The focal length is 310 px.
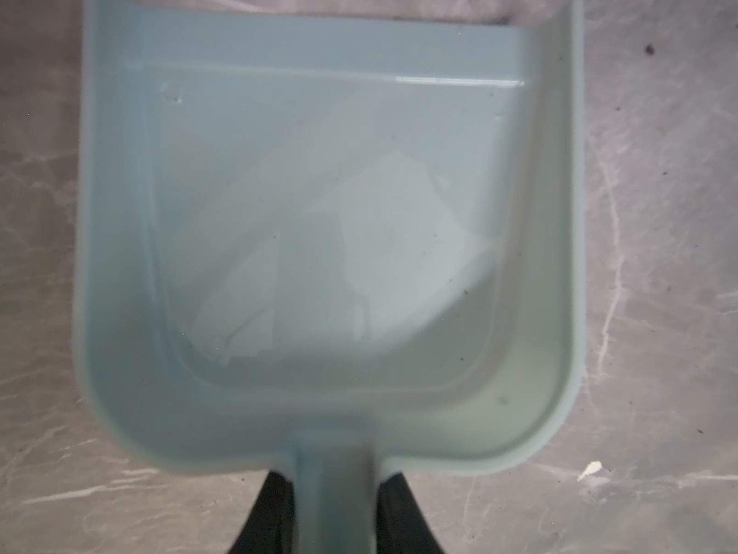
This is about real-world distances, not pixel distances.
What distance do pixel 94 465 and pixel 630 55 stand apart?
0.24m

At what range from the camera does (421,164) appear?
104 millimetres

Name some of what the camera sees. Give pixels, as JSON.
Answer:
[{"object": "pale blue plastic dustpan", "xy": [118, 240]}]

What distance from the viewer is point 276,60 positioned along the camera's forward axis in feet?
0.29

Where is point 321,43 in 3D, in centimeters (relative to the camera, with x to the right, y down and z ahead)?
(-1.5, -6.5, 9.0)

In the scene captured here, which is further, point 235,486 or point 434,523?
point 434,523

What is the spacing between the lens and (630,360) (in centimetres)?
15.3

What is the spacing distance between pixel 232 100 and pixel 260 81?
0.01 metres

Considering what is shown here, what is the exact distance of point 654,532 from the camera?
0.629 feet

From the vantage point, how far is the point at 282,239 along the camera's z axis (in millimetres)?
100

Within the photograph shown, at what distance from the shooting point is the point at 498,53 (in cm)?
10.2

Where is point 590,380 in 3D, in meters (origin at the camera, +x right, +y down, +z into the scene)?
(0.098, 0.043, 0.152)

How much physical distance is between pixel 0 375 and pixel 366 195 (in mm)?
142

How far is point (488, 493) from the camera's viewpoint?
6.26 inches

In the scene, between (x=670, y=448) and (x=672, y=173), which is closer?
(x=672, y=173)

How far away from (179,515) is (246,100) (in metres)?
0.16

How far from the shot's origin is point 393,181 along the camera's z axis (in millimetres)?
103

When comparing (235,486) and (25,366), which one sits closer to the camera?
(25,366)
